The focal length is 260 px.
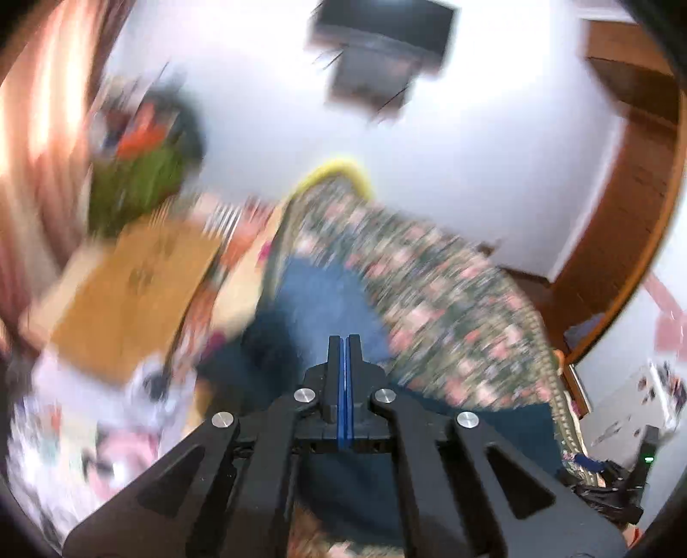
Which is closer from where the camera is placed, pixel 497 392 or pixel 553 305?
pixel 497 392

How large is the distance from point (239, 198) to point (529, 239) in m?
2.07

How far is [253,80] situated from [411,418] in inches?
62.69

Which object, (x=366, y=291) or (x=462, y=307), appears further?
(x=366, y=291)

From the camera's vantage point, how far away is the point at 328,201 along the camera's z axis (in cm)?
77.9

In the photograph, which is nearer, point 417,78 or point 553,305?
point 417,78

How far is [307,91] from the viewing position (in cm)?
115.0

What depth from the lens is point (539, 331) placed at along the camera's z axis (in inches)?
22.32

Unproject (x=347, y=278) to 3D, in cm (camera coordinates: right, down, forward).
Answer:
(0.5, 0.2, 61.8)

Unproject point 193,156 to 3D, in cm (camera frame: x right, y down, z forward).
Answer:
(-88.5, -71.0, 123.4)

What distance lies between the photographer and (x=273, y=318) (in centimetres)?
48.8

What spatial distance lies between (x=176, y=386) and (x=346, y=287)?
1.374 ft

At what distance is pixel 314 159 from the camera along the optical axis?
1402 millimetres

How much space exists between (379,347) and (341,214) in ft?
1.43

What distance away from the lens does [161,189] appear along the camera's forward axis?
1.10 m

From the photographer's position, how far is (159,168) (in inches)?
40.57

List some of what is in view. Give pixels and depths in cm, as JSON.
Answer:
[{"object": "pants", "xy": [352, 485], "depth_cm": 22.4}]

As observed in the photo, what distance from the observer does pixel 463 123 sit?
125.2cm
